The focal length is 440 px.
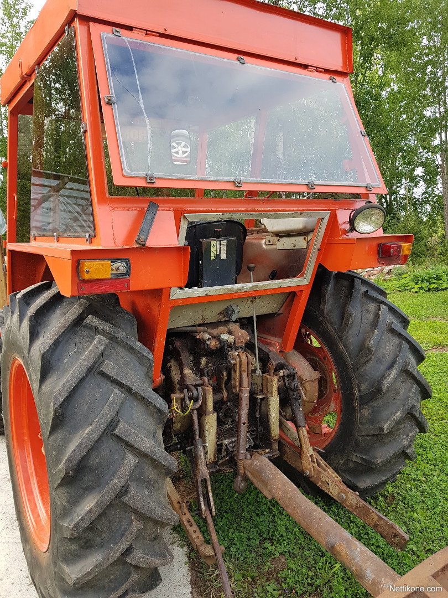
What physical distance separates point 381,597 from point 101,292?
1.28m

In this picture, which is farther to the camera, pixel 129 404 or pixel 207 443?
pixel 207 443

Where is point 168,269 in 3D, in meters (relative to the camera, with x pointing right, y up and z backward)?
(-0.22, 0.11, -1.73)

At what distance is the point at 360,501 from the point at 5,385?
193cm

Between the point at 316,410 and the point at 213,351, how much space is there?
3.00ft

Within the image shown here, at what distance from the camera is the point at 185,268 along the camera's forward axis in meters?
1.76

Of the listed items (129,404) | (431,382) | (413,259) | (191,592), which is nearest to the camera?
(129,404)

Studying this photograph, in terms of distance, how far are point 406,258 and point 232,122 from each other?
1.23 metres

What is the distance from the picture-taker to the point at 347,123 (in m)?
2.51

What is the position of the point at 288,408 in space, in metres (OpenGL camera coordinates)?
(0.40, -0.68, -2.73)

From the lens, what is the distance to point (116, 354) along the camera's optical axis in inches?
67.6

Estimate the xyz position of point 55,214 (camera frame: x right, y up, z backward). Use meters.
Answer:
(-0.92, 0.46, -2.39)

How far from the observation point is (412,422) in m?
2.54

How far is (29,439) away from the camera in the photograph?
2.48 meters

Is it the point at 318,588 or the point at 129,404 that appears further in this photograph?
the point at 318,588

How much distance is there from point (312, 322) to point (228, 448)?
0.90 metres

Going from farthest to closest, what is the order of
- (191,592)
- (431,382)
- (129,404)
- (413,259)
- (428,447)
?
(413,259)
(431,382)
(428,447)
(191,592)
(129,404)

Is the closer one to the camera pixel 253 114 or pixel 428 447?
pixel 253 114

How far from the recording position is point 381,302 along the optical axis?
8.41 ft

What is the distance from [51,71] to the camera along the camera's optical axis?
2139 millimetres

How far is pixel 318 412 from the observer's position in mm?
2941

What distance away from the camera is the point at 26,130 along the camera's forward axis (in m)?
2.77

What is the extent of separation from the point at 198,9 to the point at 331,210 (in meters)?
1.14
